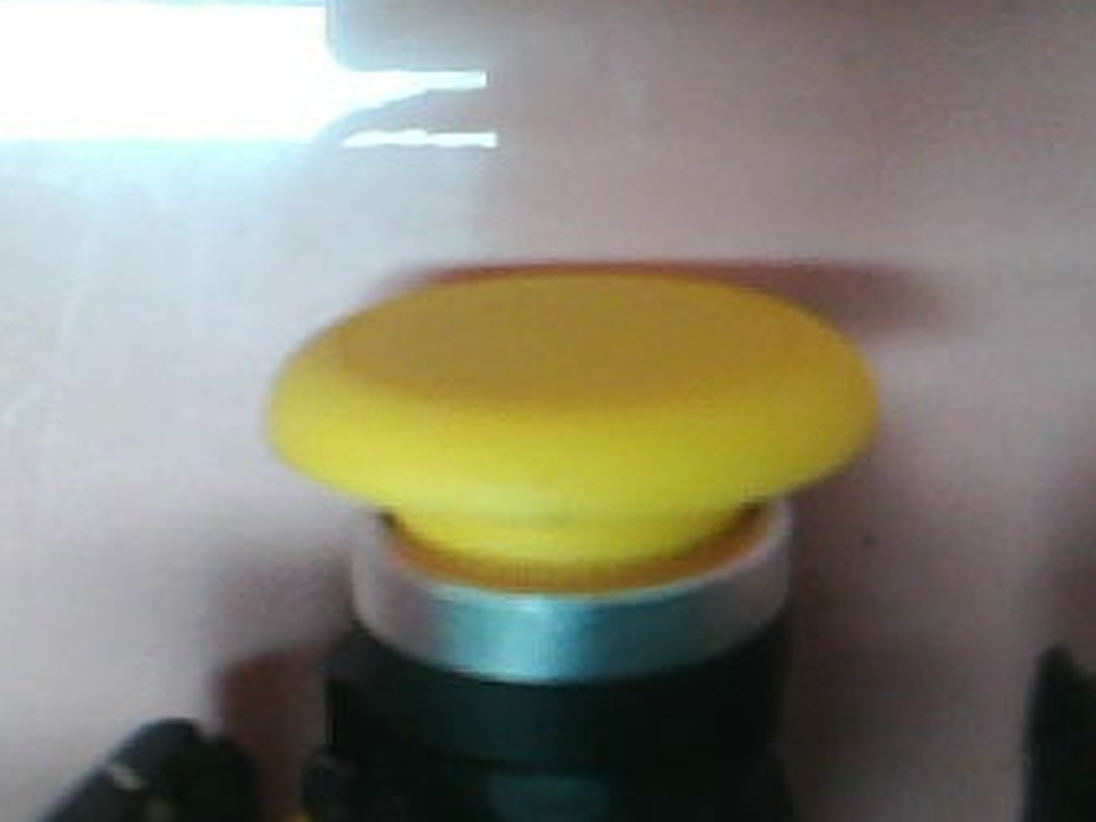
[INFO] length of the button at [569, 435]: 3.8 centimeters
[INFO] the button at [569, 435] depth (from camera): 9.1 centimeters
